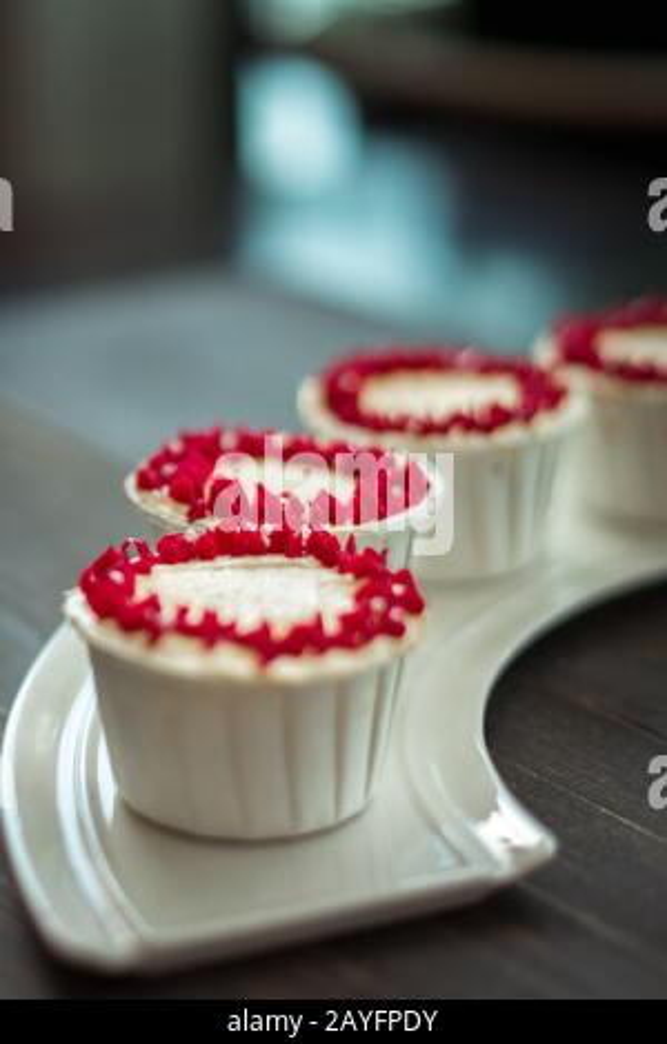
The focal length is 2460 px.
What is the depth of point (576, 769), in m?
0.53
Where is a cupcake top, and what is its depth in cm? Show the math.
Pixel: (247, 603)
Endpoints: (70, 598), (421, 611)
Size in the image = √((421 − 70)² + (611 − 598)²) = 351 px
Actual size ≈ 7.1 cm
Distance = focal length × actual size / size in the image = 2460 × 7.1 / 351 = 49.8 cm
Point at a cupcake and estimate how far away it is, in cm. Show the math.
Pixel: (247, 676)
Endpoints: (87, 645), (394, 703)
Size in the image = √((394 − 87)² + (703 − 645)²) = 312 px
Actual size ≈ 6.2 cm
Distance = focal length × actual size / size in the image = 2460 × 6.2 / 312 = 48.9 cm
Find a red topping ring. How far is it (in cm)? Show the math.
Pixel: (210, 629)
Endpoints: (81, 580), (423, 603)
Size in the image = √((423 − 81)² + (603 − 580)²) = 343 px
Actual size ≈ 7.0 cm
Distance = focal length × actual size / size in the image = 2460 × 7.0 / 343 = 50.2 cm
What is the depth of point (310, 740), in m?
0.48
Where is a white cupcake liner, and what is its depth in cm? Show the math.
Pixel: (245, 747)
Endpoints: (107, 740), (385, 751)
Size in the image = √((385 − 107)² + (751 − 740)²) = 278 px
Actual size ≈ 5.5 cm
Distance = focal length × actual size / size in the image = 2460 × 5.5 / 278 = 48.7 cm
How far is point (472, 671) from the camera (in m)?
0.57
